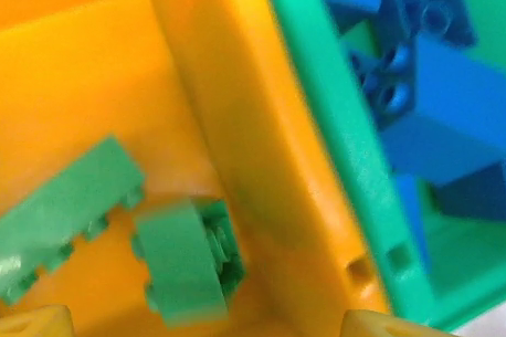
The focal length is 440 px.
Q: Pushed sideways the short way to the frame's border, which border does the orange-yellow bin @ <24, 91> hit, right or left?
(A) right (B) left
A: B
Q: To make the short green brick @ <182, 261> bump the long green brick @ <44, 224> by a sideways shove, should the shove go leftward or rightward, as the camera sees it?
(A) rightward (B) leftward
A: B
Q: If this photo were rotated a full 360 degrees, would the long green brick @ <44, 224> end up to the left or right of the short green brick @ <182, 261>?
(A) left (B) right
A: A
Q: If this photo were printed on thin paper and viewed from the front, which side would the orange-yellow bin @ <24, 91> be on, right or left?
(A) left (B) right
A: A
